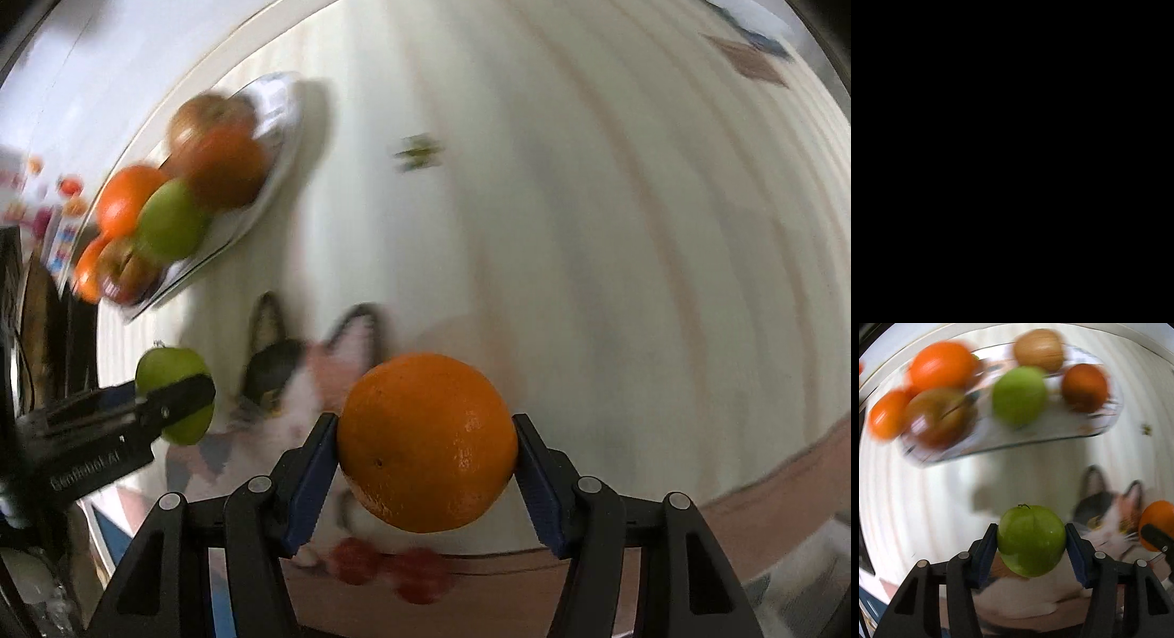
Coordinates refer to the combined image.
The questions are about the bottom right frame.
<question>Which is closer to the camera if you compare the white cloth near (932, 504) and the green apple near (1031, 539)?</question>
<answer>The green apple is closer to the camera.</answer>
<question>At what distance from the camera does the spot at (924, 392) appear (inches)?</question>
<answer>3.8 inches from the camera.</answer>
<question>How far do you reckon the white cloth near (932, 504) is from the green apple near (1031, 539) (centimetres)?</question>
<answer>That's roughly 13.3 centimetres.</answer>
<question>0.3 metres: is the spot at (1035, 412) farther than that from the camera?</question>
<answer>No</answer>
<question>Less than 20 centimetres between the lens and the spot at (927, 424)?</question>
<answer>Yes</answer>
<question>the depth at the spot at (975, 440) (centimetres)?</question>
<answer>15.0 centimetres from the camera.</answer>
